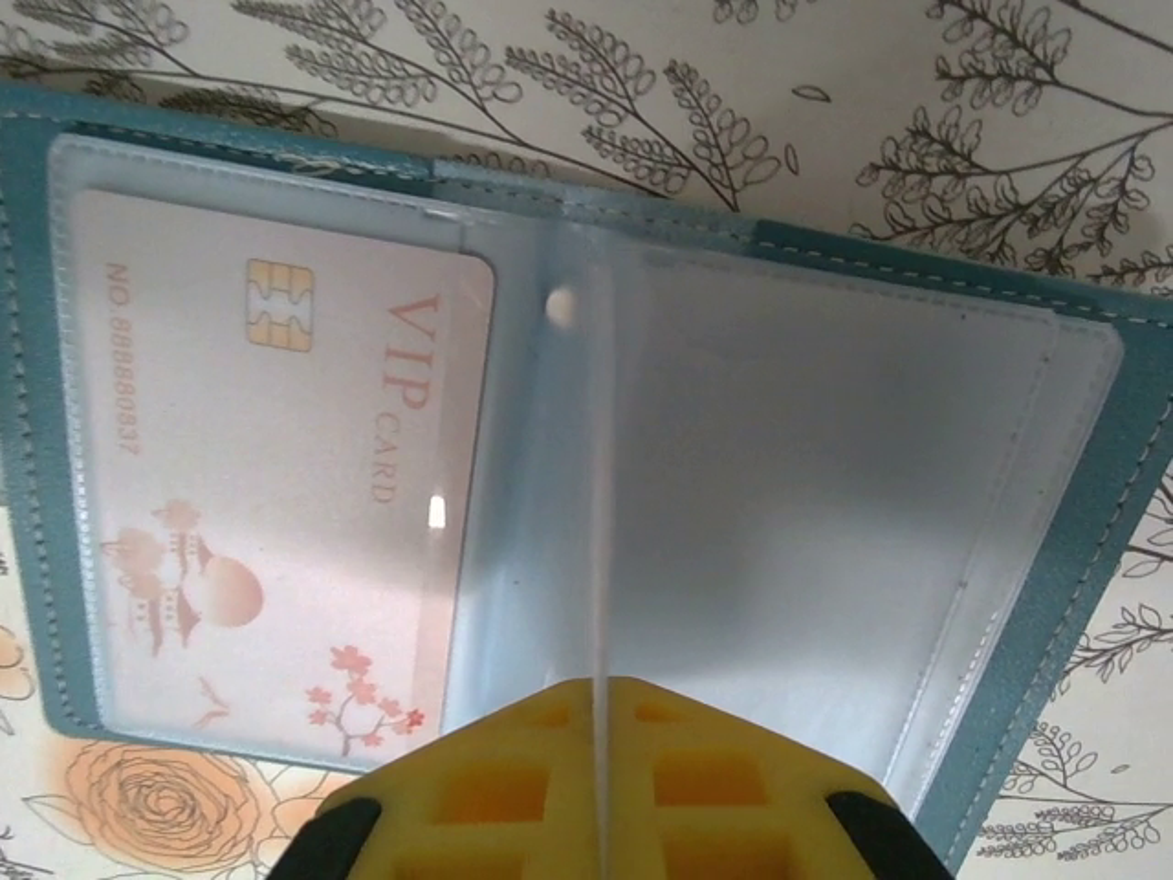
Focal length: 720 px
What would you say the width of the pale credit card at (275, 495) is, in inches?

2.3 in

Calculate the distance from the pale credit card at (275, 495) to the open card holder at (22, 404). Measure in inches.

1.5 in

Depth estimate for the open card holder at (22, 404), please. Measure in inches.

4.1 in

